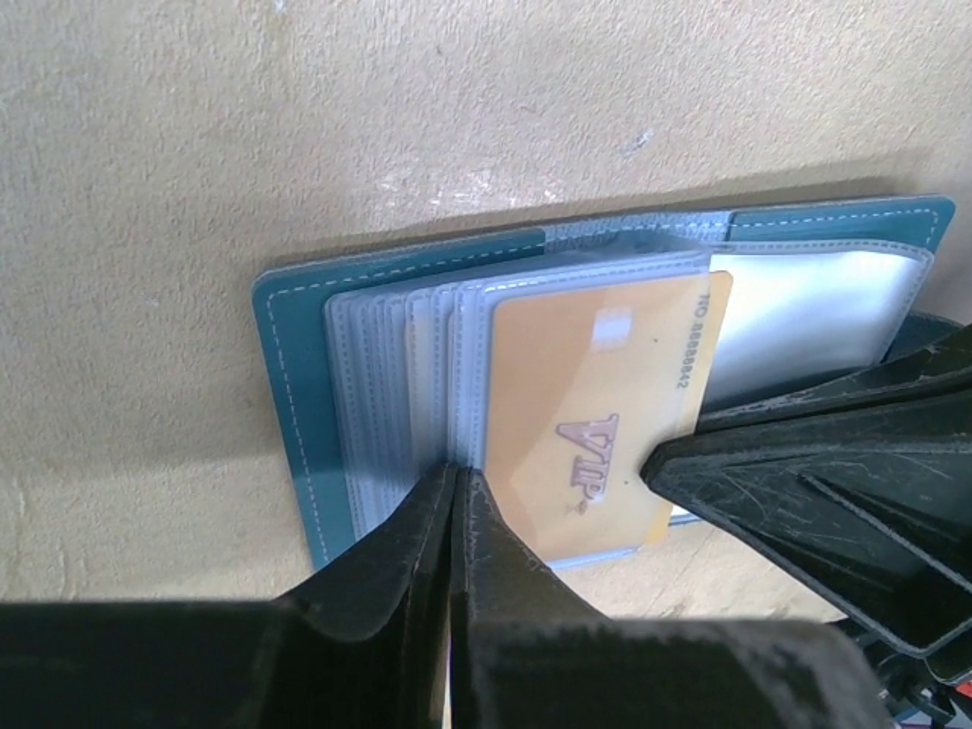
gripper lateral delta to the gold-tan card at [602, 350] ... Right: 3.2 cm
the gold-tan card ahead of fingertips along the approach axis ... 1.4 cm
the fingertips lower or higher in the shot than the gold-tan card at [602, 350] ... Lower
